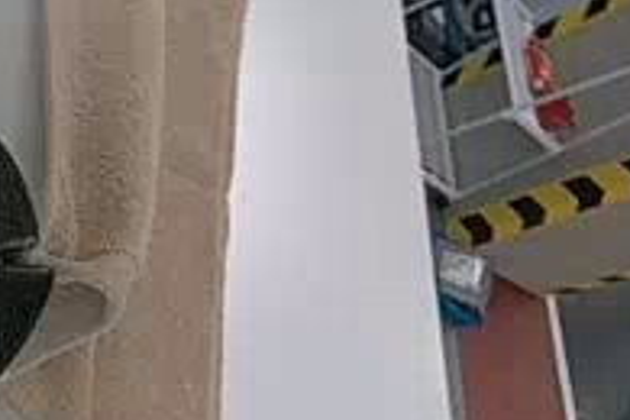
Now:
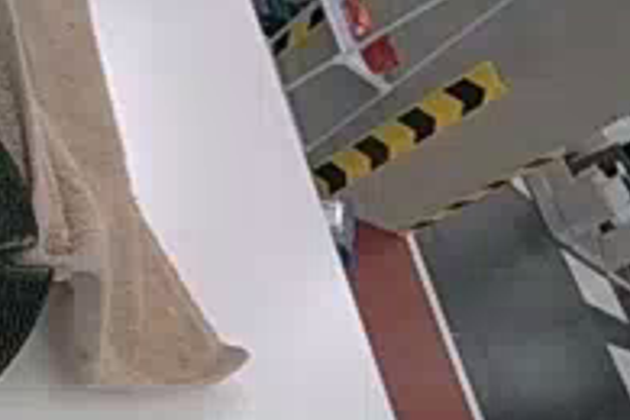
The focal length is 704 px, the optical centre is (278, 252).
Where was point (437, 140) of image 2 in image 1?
[602, 213]
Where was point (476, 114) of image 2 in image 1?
out of view
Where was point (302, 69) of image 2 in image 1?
[469, 113]
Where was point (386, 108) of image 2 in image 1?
[552, 169]
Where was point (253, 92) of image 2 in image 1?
[391, 227]
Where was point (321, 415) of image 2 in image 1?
out of view
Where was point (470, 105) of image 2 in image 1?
out of view
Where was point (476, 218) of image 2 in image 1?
out of view
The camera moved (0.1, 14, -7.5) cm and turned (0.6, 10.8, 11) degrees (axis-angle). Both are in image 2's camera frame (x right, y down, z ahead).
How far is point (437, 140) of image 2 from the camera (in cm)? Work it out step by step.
In image 1: (602, 213)
Lens distortion: small
With the camera's turn undone = (602, 213) rotated by (-0.6, -10.8, -11) degrees = (441, 178)
Parallax in y = 178 - 140 = 38 px
Pixels from centre = 178 - 252 = -74 px
Depth = (focal length * move down - pixels from centre * move ahead) / parallax = (704 * 14 - (-74) * (-7.5)) / 38 = (9856 - 555) / 38 = 9301 / 38 = 244.8 cm
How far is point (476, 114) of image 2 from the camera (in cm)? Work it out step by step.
In image 1: out of view, so can't triangulate
Estimated depth: about 240.0 cm
